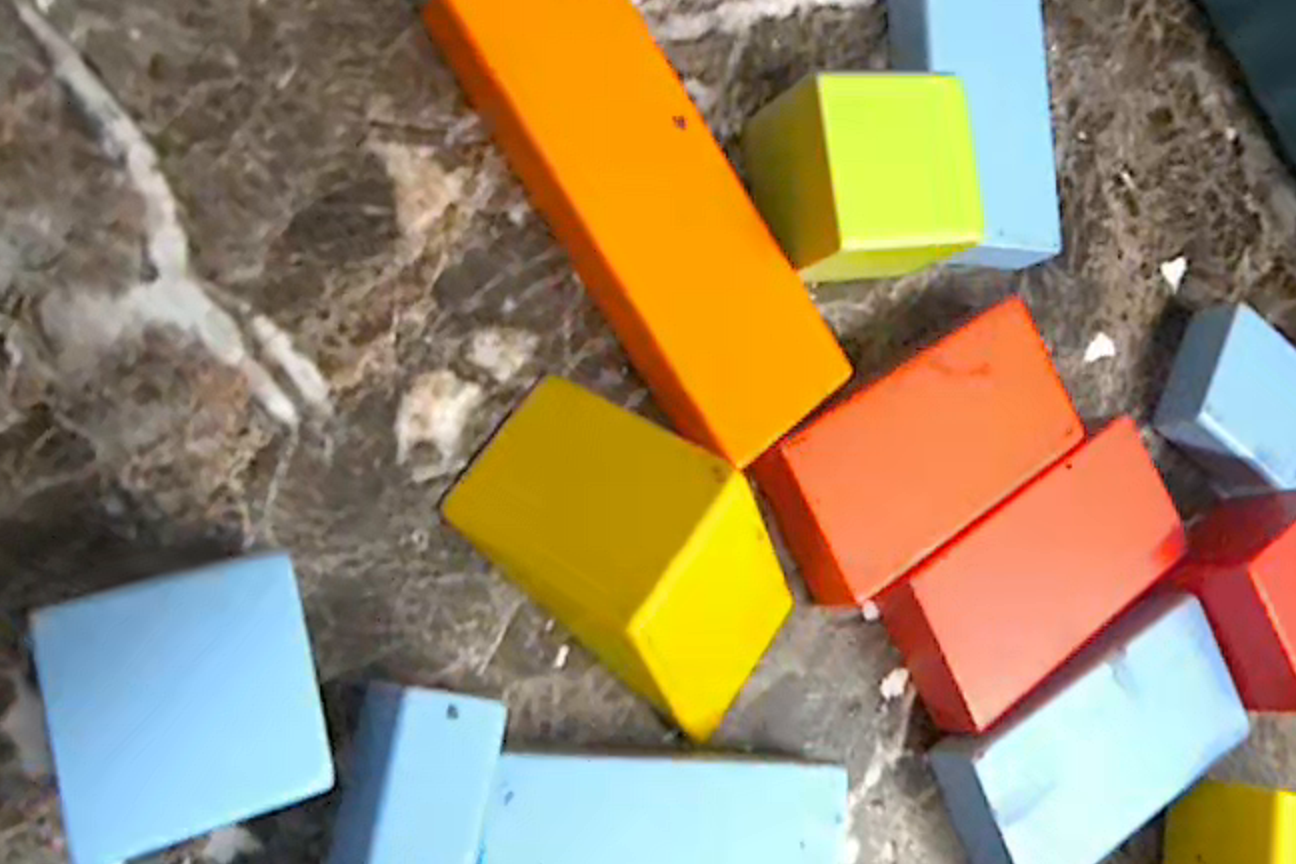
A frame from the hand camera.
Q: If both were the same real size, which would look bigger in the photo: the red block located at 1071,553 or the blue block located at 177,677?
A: the blue block
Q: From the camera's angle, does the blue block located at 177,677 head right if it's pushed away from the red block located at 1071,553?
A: no
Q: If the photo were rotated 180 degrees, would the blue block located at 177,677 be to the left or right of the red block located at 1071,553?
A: right
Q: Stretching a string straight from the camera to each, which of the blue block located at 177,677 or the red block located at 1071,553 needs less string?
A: the blue block
